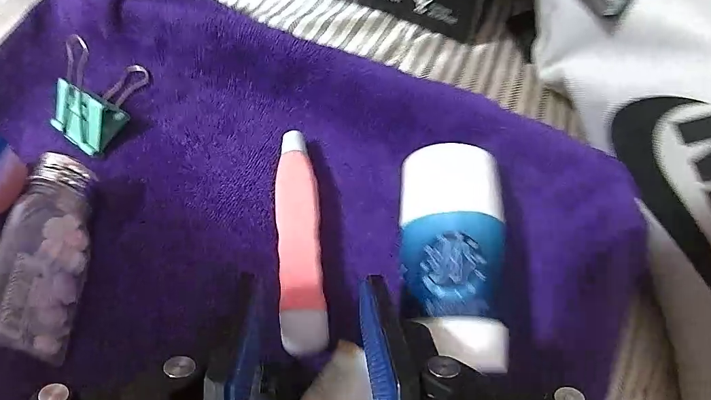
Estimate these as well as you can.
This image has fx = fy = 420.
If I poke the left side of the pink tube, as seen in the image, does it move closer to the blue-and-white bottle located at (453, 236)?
yes
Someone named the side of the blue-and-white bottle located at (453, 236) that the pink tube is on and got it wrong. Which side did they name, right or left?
right
